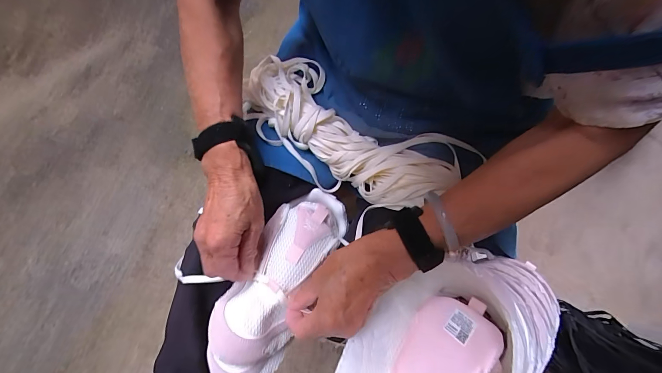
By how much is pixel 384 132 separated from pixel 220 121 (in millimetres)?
203

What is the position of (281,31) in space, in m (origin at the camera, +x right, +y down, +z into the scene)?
(-0.172, -0.543, 1.085)

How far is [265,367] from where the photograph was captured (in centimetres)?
35.6

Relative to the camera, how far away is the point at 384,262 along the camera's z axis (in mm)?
275

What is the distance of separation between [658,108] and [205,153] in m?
0.37

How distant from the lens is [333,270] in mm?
287

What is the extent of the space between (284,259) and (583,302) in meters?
0.72

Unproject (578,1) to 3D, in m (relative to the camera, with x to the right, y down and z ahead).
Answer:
(0.149, -0.111, 0.185)

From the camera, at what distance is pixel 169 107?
87.3 cm

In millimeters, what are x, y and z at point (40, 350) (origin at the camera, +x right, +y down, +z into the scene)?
(-619, 348, 661)

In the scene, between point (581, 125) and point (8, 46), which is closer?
point (581, 125)

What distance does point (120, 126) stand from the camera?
2.775ft

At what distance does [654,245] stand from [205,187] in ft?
3.73

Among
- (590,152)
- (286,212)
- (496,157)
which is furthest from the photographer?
(286,212)

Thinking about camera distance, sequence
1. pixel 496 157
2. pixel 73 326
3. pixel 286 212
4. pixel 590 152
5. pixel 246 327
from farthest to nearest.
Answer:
pixel 73 326 > pixel 286 212 > pixel 246 327 > pixel 496 157 > pixel 590 152

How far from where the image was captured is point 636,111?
20.0 cm

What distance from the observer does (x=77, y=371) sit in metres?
0.65

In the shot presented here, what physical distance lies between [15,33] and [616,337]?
69.21 inches

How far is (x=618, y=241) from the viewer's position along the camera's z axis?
77.5cm

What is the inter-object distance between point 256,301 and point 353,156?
0.668 ft

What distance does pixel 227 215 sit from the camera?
0.31m

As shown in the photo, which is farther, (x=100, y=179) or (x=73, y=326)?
(x=100, y=179)

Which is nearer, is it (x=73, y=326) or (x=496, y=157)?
(x=496, y=157)
